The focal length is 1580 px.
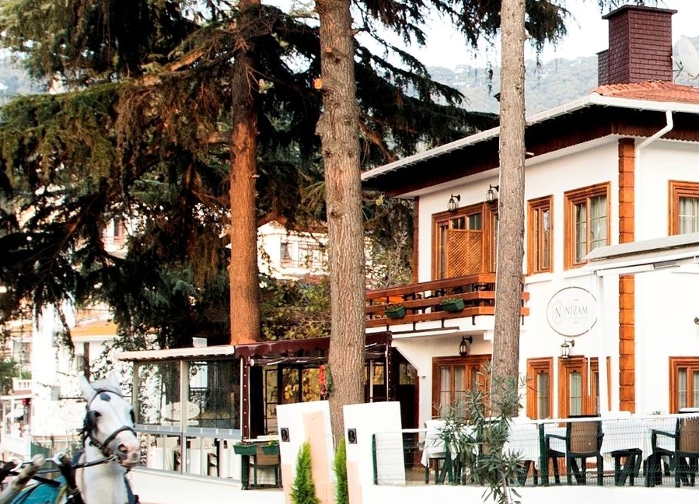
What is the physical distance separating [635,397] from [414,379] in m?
8.16

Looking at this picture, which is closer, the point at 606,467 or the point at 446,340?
the point at 606,467

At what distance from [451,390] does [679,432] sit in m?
14.9

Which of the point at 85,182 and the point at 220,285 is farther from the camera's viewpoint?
the point at 220,285

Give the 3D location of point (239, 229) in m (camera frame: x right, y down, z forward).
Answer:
(-2.07, -0.42, 29.55)

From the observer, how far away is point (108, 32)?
93.7 ft

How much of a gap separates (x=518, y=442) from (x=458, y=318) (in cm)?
1068

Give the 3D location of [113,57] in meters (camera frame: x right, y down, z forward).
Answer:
(-4.49, -3.68, 29.64)

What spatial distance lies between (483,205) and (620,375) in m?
5.46

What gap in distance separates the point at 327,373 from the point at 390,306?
557 cm

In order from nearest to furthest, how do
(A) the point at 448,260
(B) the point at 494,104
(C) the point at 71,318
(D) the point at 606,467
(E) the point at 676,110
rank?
1. (D) the point at 606,467
2. (E) the point at 676,110
3. (A) the point at 448,260
4. (B) the point at 494,104
5. (C) the point at 71,318

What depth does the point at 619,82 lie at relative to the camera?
30733mm

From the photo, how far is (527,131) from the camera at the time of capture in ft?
96.9

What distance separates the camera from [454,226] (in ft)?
107

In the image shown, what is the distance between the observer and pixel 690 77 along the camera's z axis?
31215 millimetres

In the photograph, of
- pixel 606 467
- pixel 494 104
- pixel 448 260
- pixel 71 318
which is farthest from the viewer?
pixel 71 318

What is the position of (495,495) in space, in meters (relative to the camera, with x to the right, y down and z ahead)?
(1.47, 2.44, 16.13)

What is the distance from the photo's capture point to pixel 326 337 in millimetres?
29645

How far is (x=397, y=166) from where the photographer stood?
32125mm

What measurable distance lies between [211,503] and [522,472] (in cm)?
962

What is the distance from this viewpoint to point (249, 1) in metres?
28.4

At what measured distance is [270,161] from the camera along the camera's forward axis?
32.3m

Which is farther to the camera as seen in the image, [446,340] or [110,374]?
[110,374]
